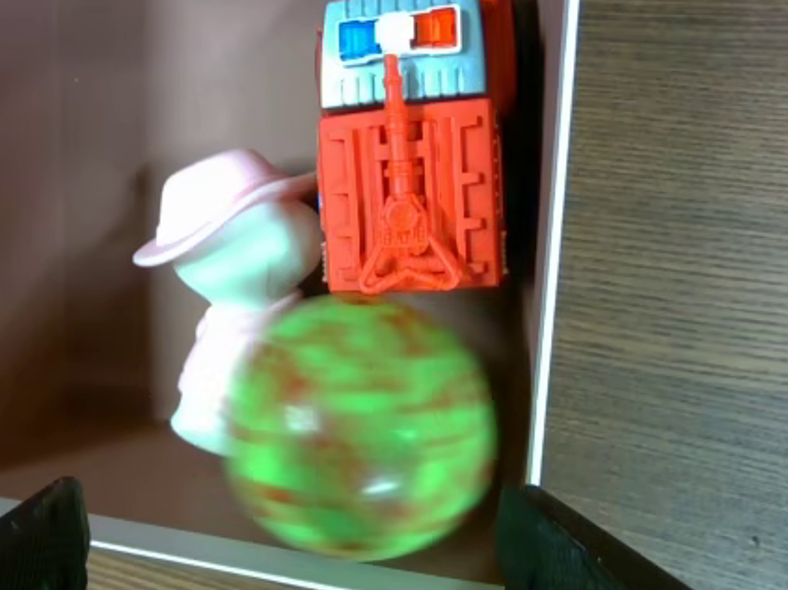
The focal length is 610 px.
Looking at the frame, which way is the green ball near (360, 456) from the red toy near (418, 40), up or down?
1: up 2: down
2: down
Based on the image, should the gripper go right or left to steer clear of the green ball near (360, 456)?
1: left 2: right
1: left
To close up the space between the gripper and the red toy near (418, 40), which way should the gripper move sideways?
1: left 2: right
2: right
